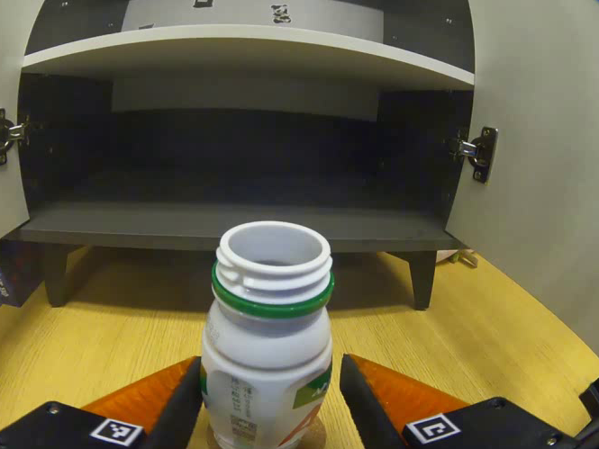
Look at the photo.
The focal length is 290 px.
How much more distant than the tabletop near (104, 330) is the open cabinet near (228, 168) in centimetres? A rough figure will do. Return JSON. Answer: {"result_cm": 18}
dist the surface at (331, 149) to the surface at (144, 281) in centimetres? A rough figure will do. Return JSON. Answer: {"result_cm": 36}
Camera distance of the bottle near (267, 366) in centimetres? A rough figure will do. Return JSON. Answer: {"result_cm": 8}
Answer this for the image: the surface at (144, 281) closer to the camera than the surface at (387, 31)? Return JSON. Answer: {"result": true}
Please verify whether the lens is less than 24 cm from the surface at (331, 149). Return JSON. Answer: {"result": false}
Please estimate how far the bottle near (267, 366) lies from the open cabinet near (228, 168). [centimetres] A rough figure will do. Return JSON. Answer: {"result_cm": 38}
